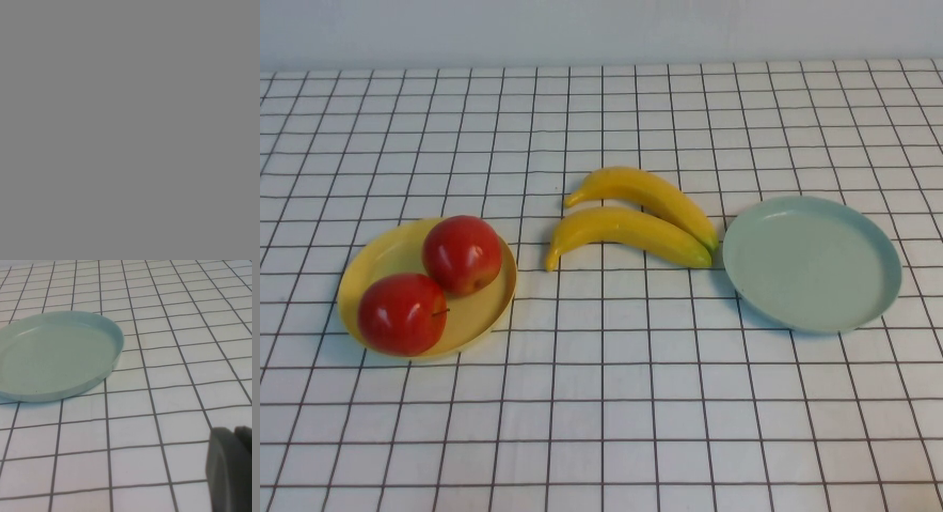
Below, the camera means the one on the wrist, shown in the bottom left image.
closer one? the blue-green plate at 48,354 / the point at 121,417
That's the point at 121,417.
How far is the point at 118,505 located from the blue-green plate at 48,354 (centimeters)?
roughly 25.1 centimetres
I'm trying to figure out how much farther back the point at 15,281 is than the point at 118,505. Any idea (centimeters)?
Depth difference is 44.0 centimetres.
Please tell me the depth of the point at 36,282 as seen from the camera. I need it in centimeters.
Its depth is about 68.6 centimetres.
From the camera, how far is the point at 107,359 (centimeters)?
Close to 42.2 centimetres.
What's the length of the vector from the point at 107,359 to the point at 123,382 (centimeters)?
4.9 centimetres or so.
